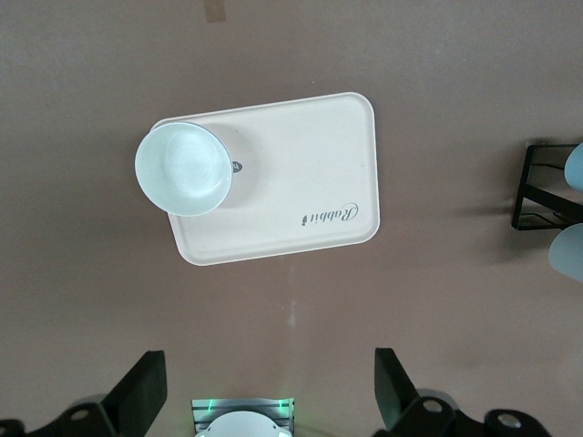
Operator: Gripper needs to face the light blue cup seen at (x=183, y=163). What's the shift across and up/down, in cm? Format: JSON Count left and down as positive.
Robot: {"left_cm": 14.0, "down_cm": -11.4}
Operator: How far must you still advance to be level with the light blue cup seen at (x=183, y=163), in cm? Format: JSON
Robot: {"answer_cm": 32.2}
